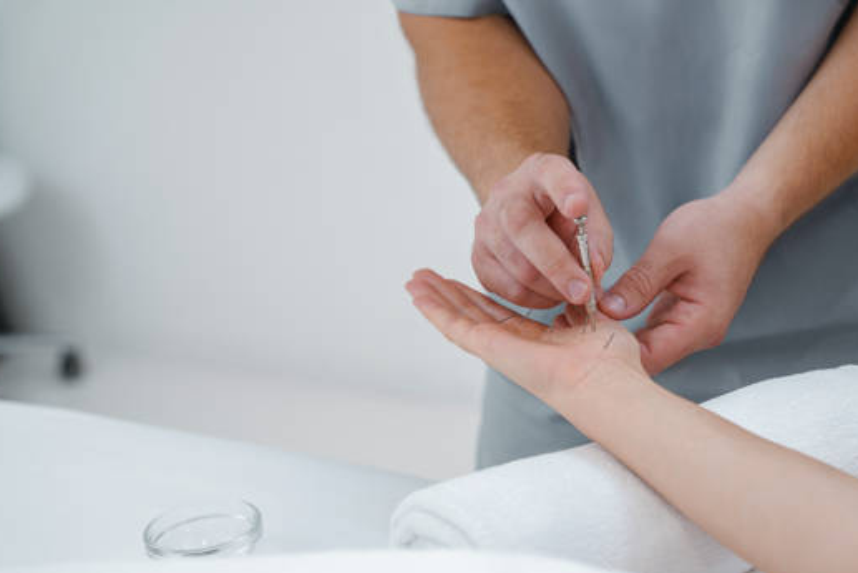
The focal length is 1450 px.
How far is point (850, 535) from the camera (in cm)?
85.6
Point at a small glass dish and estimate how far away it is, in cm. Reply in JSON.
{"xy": [204, 530], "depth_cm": 101.9}
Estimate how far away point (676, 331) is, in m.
1.08
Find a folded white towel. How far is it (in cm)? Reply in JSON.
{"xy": [649, 525], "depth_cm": 91.6}
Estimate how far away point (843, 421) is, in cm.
97.1
